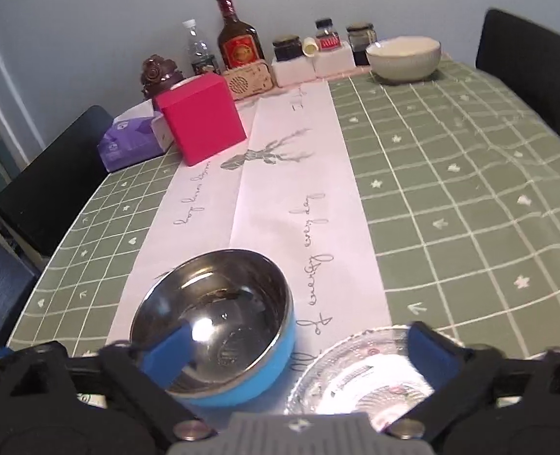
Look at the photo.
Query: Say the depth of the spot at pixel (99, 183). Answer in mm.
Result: Depth: 736mm.
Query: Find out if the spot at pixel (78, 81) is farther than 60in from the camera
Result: No
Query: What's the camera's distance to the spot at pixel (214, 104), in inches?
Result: Its depth is about 22.8in.
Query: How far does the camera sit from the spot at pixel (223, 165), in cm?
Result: Somewhere near 58.3cm.
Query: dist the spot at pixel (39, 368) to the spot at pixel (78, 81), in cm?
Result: Best guess: 109.9cm.
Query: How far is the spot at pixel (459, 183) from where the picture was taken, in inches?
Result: 14.9in from the camera.
